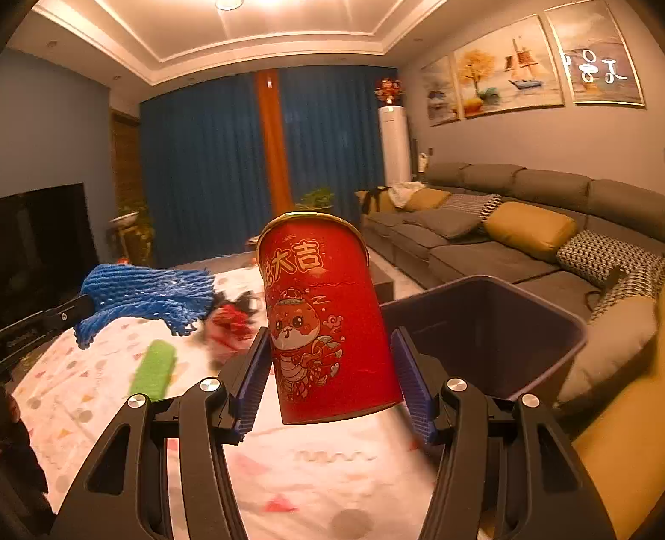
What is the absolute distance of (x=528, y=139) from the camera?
143.6 cm

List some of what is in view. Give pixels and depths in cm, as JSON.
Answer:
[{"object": "bin", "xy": [505, 333], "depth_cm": 33.2}, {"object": "red cup", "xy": [325, 320], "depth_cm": 9.2}, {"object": "desk", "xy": [313, 474], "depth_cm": 18.5}]

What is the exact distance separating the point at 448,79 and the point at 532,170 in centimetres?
146.5

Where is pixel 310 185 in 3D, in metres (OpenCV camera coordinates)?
(-0.287, -1.082, 3.272)

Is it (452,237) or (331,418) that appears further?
(452,237)

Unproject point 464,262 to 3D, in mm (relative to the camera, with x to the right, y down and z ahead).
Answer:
(708, -38, 1293)

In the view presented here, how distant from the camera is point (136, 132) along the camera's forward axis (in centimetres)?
247.5

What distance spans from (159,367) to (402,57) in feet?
12.71

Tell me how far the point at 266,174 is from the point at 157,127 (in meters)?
1.74

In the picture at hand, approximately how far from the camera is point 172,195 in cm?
291.8

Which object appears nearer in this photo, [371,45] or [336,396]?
[336,396]

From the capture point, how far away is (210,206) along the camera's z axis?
10.128 ft

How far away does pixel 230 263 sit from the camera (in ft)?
9.75

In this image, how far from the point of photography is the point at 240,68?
8.015 ft

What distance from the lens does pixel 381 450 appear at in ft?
0.67

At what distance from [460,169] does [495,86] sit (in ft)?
3.02

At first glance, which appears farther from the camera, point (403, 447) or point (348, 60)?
point (348, 60)

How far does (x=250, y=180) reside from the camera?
10.164 ft
